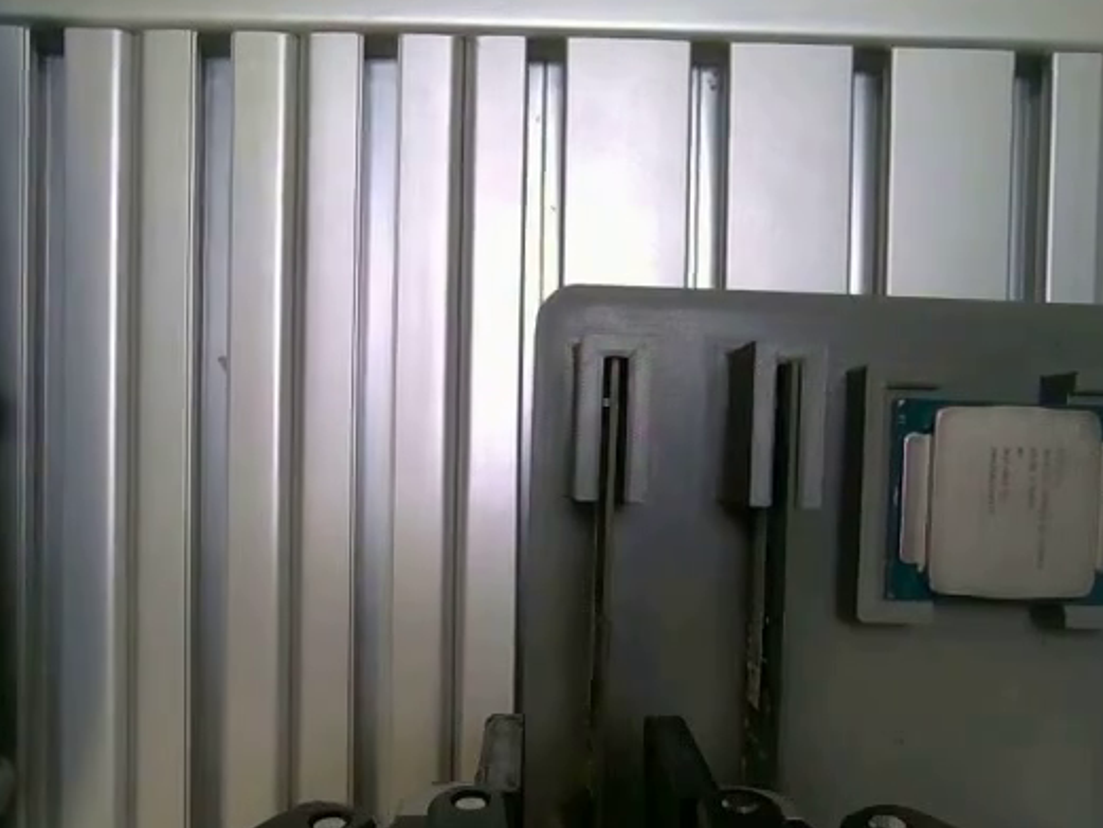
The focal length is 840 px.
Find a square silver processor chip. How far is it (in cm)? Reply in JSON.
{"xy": [1013, 466], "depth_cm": 18.1}
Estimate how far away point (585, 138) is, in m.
0.199
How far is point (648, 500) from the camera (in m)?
0.194
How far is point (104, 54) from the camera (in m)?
0.196
